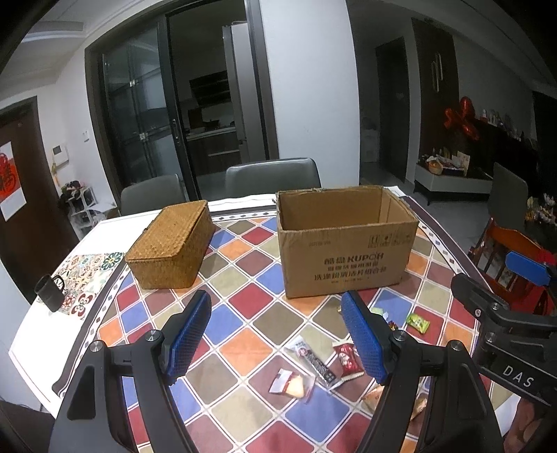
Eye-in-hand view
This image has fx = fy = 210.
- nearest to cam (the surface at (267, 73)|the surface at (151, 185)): The surface at (151, 185).
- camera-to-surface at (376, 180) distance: 2.7 m.
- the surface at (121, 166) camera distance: 1.5 m.
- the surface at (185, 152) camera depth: 1.5 m.
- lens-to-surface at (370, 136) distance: 3.1 m.
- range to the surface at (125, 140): 1.4 m.
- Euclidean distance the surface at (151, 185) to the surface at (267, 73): 1.0 m.
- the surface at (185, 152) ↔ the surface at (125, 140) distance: 0.7 m.
